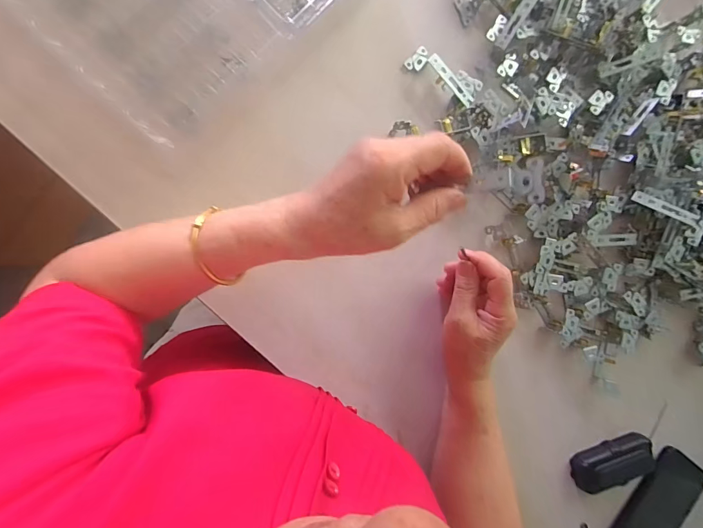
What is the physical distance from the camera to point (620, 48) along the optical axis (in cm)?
45.0

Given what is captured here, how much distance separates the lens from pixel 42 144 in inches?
14.58

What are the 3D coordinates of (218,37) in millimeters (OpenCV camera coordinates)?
(-136, -229, 379)

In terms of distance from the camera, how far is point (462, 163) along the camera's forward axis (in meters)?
0.269

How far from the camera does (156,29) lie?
372mm

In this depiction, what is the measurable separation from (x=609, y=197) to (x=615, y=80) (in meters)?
0.138

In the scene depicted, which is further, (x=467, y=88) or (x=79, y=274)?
(x=467, y=88)

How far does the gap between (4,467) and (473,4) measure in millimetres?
576

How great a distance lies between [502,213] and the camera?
469 millimetres

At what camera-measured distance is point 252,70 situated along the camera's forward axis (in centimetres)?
39.3

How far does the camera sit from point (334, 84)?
0.431 m

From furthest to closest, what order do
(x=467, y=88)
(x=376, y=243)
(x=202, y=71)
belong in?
(x=467, y=88), (x=202, y=71), (x=376, y=243)

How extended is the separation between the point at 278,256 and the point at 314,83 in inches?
9.67

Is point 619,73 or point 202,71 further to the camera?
point 619,73

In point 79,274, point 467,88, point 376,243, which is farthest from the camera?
point 467,88

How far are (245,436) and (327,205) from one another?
0.561 ft

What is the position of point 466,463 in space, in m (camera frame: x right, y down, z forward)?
(0.125, 0.218, 0.403)

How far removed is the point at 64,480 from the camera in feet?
0.567

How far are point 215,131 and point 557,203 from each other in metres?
0.394

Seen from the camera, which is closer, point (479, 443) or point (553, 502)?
point (479, 443)

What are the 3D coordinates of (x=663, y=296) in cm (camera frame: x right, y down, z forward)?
(41.1, 4.4, 50.3)

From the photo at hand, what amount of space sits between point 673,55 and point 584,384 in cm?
42.8

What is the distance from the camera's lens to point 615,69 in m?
0.459
